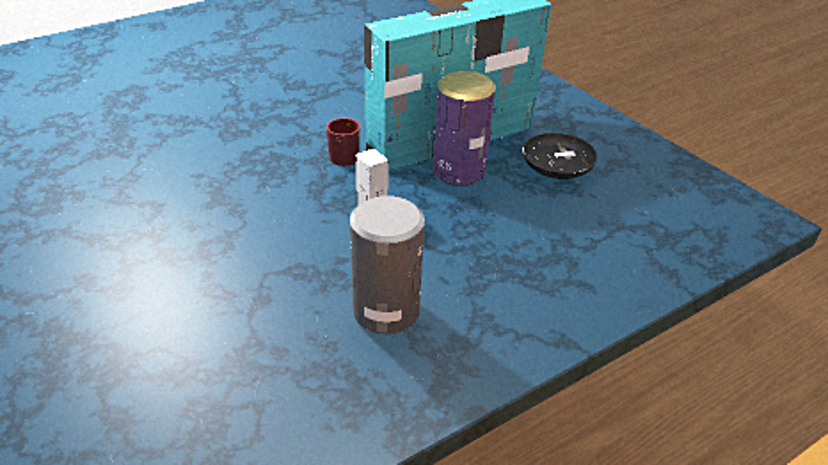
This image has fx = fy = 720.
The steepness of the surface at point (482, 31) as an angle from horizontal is 89°.
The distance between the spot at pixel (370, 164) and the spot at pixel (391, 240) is 19 cm.
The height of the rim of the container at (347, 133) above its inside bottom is 4 cm.
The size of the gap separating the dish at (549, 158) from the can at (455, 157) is 5 cm.
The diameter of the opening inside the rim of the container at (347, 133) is 4 cm.
